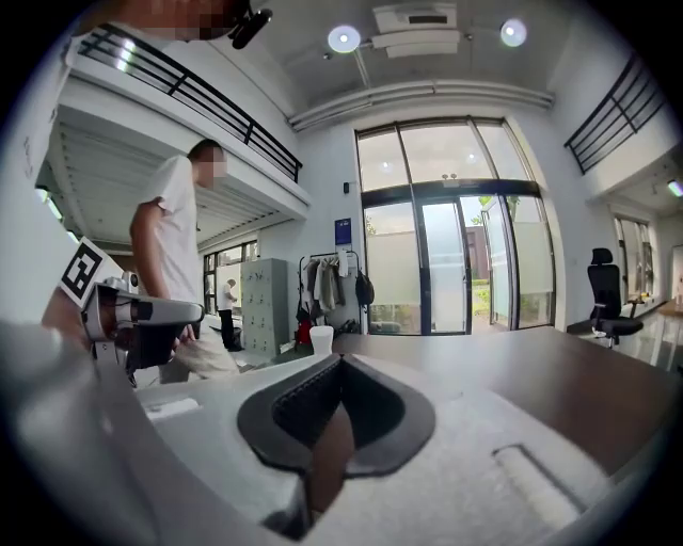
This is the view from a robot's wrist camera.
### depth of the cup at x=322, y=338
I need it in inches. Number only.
12.5

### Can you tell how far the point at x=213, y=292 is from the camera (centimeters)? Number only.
439.4

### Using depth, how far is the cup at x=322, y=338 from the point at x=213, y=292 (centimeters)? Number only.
584.7

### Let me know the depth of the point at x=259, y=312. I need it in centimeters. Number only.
268.1

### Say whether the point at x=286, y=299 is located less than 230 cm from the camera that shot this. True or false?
False.

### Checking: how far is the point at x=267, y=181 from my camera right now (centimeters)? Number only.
195.1

